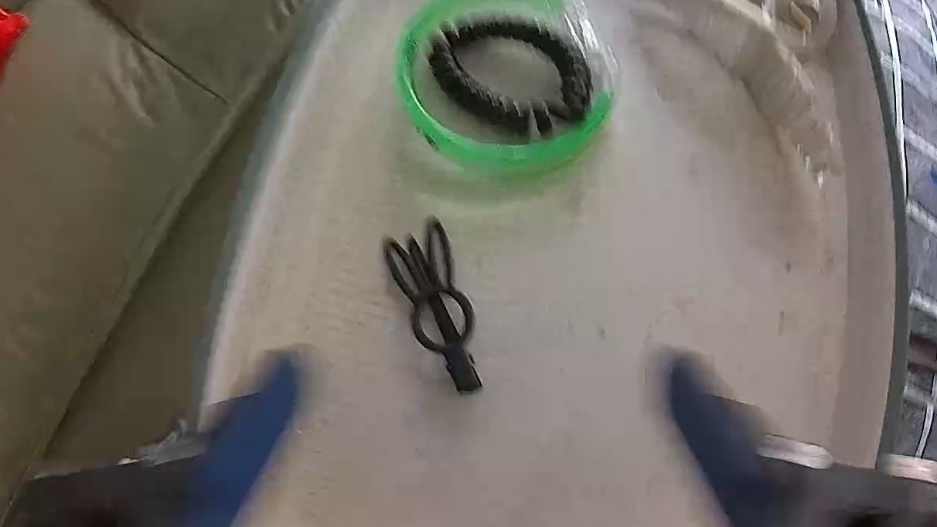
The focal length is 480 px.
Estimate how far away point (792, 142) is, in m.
0.15
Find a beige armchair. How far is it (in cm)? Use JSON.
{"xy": [113, 96], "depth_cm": 29.5}
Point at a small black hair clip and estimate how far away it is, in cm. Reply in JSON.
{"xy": [433, 304], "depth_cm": 14.7}
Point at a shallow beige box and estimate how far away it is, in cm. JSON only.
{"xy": [863, 125], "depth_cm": 14.1}
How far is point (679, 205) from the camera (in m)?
0.15
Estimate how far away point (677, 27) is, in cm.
17.3
